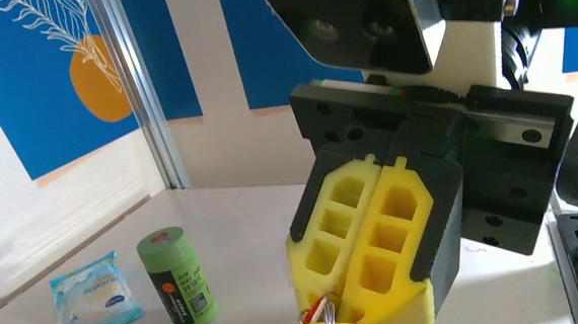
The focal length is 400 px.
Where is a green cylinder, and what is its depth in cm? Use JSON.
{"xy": [165, 251], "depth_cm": 38.9}
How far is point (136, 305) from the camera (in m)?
0.483
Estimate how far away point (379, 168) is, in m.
0.133
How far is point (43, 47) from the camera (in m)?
0.658
